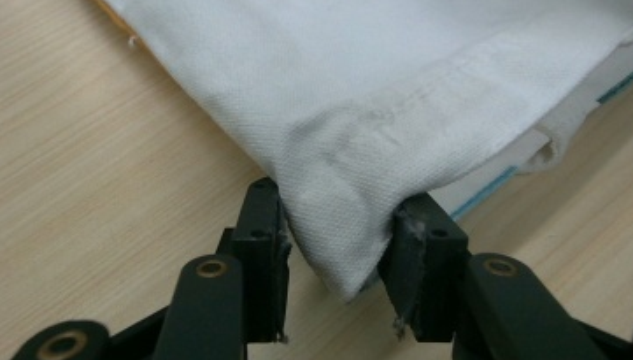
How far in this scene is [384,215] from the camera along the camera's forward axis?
0.294 ft

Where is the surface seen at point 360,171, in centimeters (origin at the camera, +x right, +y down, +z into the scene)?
(1.1, -0.2, 9.3)

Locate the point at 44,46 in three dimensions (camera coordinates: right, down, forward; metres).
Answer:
(-0.152, -0.074, 0.204)

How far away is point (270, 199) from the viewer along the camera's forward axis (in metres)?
0.09

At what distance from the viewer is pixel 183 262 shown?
141 mm

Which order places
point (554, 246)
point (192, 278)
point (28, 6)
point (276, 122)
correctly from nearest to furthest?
1. point (192, 278)
2. point (276, 122)
3. point (554, 246)
4. point (28, 6)

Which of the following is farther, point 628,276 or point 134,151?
point 134,151

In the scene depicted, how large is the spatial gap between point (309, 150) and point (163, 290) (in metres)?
0.08

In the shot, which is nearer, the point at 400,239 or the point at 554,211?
the point at 400,239

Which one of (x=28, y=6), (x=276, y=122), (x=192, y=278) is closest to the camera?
(x=192, y=278)

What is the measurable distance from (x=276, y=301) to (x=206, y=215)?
81mm

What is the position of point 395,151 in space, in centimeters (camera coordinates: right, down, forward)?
(1.9, -0.7, 9.3)

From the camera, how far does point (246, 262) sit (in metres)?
0.07

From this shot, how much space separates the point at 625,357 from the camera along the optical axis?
0.198 ft

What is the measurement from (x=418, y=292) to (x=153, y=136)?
0.456ft

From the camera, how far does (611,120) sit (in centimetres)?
15.5

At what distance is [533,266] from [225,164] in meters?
0.12

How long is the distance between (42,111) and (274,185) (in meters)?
0.15

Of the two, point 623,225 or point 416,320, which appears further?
point 623,225

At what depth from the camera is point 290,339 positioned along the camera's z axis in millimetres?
126

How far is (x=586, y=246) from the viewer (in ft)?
0.44

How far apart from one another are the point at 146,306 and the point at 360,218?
91 millimetres

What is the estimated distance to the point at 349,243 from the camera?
89mm
